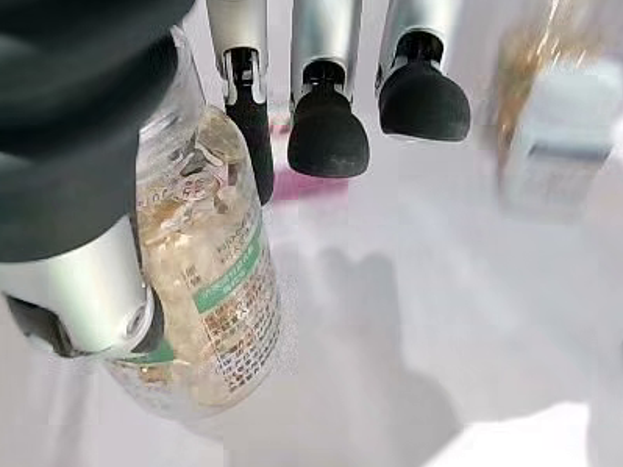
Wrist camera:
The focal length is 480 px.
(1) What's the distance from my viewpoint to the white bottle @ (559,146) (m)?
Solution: approx. 0.23 m
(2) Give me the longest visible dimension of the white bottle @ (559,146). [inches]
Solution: approx. 3 in
